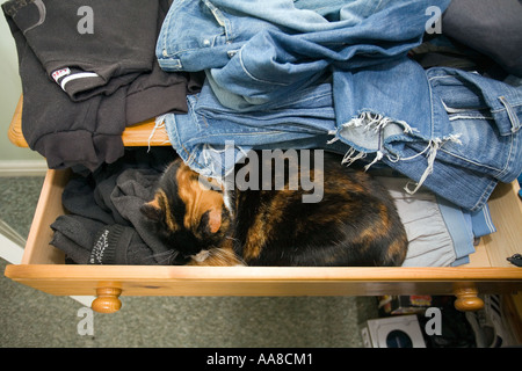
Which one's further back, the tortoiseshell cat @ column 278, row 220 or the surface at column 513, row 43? The tortoiseshell cat @ column 278, row 220.
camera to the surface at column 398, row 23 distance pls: ~28.2 inches.
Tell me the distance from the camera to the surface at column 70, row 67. ~30.9 inches.
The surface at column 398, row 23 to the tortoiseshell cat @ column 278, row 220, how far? ~13.1 inches.
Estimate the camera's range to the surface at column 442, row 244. ~35.4 inches.
